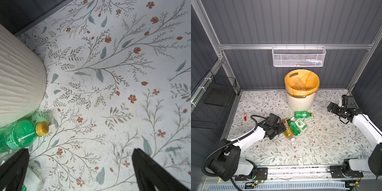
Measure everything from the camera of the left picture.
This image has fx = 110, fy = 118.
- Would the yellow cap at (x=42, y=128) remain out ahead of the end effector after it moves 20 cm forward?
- No.
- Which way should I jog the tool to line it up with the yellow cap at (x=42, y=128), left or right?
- Left.
